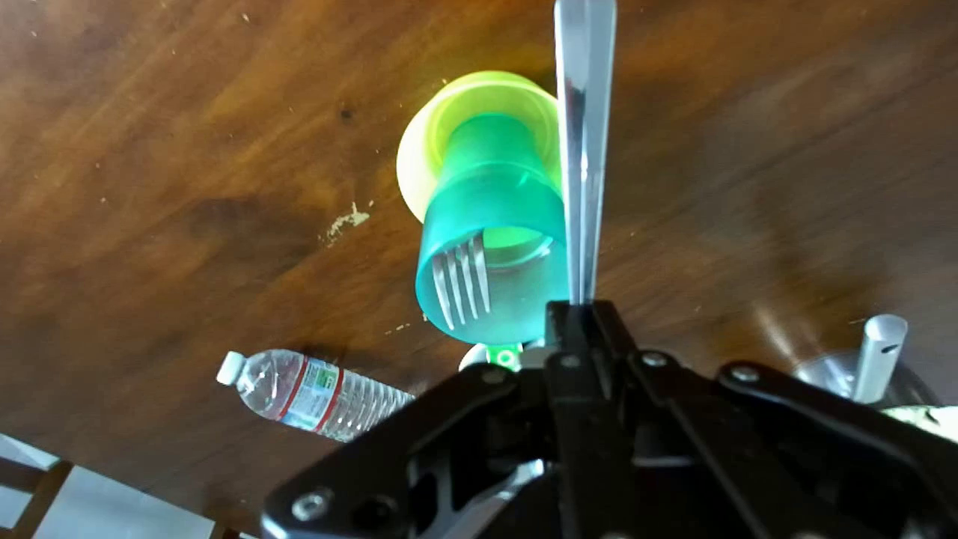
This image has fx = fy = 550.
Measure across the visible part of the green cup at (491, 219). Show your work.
Actual size ~ 13.8 cm
Opposite edges: (491, 114), (491, 344)
Apparent size = 344 - 114 = 230 px
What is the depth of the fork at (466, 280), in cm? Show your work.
Actual size ~ 2.7 cm
Opposite edges: (435, 285), (487, 277)
Apparent size = sqrt((487 - 435)**2 + (285 - 277)**2) = 53 px
Depth = focal length * actual size / apparent size = 550 * 2.7 / 53 = 28.0 cm
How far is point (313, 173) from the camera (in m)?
0.395
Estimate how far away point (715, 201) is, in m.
0.411
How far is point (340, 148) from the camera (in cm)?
38.2
